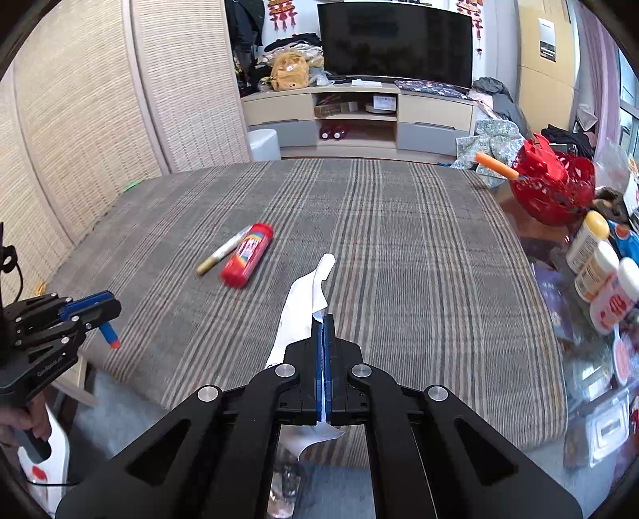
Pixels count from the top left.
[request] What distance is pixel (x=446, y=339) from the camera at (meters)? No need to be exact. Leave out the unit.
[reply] 0.21
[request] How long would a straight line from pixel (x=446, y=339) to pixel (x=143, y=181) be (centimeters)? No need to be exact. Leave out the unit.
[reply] 89
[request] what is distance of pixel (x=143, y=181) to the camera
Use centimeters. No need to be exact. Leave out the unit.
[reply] 63
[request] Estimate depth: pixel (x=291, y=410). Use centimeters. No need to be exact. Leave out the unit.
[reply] 6
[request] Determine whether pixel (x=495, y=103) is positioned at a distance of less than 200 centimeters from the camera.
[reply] yes
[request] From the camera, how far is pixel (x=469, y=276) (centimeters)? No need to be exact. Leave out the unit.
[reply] 26
